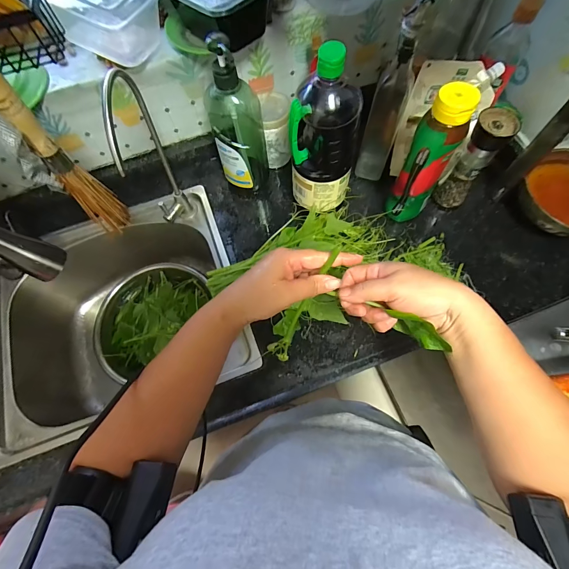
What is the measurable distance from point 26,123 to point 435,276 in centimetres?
45.0

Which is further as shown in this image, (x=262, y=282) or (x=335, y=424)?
(x=335, y=424)

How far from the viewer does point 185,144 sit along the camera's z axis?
26.21 inches

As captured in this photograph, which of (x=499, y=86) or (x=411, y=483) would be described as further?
(x=499, y=86)

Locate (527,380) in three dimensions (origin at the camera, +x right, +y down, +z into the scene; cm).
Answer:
(20.2, 8.0, 26.4)

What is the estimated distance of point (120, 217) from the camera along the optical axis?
504 millimetres

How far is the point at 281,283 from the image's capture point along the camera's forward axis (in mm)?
312

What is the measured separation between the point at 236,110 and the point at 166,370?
0.433m

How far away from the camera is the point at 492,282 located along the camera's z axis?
1.867 ft

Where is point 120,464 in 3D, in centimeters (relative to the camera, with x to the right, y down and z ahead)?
(-13.7, 15.0, 26.4)

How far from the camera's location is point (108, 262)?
79.9 cm

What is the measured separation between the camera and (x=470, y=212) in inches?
24.78

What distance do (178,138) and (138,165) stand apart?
0.327 feet

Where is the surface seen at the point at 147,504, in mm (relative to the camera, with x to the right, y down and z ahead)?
(-106, 172, 247)

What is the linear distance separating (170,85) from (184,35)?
7.8 centimetres

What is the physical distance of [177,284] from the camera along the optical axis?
0.740 metres

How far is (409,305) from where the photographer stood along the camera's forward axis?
0.974 feet

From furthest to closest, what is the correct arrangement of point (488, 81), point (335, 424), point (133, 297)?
point (133, 297)
point (488, 81)
point (335, 424)

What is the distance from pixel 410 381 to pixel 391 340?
22.12 inches

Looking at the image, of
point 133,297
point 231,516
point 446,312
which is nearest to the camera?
point 231,516

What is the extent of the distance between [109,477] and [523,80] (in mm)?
853

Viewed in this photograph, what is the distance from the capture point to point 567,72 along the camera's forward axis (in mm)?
516

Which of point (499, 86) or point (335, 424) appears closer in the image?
point (335, 424)
